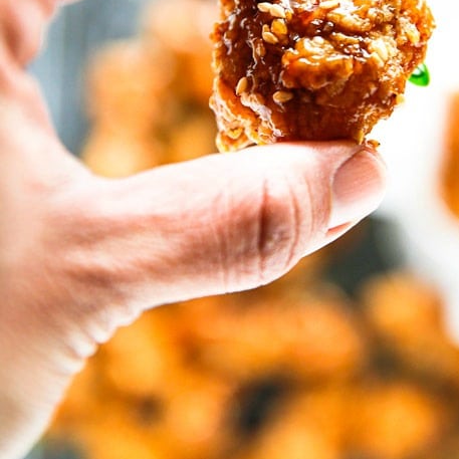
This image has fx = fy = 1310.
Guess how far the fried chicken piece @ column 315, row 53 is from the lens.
27.8 cm

